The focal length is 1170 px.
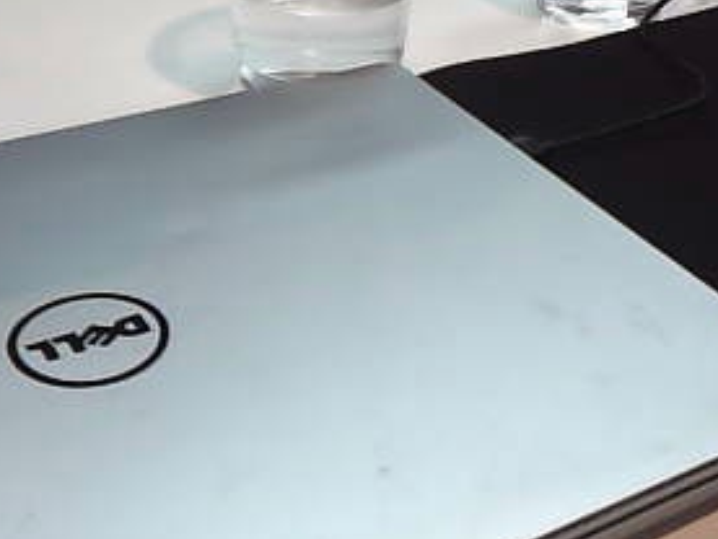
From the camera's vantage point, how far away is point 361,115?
426 mm

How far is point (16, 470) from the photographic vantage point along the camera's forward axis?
0.270m

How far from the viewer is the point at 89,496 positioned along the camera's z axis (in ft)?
0.863

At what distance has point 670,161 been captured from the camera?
434 mm

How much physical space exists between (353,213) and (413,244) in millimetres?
25

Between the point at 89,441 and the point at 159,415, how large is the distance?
0.059 feet

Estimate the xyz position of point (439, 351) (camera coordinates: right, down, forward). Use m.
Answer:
(0.021, 0.022, 0.310)

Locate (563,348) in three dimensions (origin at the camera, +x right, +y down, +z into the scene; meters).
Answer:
(0.055, 0.021, 0.312)

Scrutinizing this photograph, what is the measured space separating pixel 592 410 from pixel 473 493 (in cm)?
4.4

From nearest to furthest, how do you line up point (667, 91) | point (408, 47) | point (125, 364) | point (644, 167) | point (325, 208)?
point (125, 364), point (325, 208), point (644, 167), point (667, 91), point (408, 47)

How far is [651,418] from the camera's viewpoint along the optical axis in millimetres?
288

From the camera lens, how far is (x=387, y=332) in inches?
12.46

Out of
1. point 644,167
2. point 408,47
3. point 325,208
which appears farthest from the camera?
point 408,47

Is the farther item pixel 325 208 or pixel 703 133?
pixel 703 133

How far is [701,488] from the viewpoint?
0.276m

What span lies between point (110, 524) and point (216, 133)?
0.612 ft

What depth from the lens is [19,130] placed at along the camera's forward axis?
451mm

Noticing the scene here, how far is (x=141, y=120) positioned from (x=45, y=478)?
7.17 inches

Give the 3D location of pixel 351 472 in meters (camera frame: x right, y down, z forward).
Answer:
(-0.002, 0.047, 0.271)

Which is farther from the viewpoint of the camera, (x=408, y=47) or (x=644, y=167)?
(x=408, y=47)

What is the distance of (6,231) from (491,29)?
273mm

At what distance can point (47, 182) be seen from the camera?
0.382 meters

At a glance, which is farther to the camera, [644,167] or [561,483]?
[644,167]
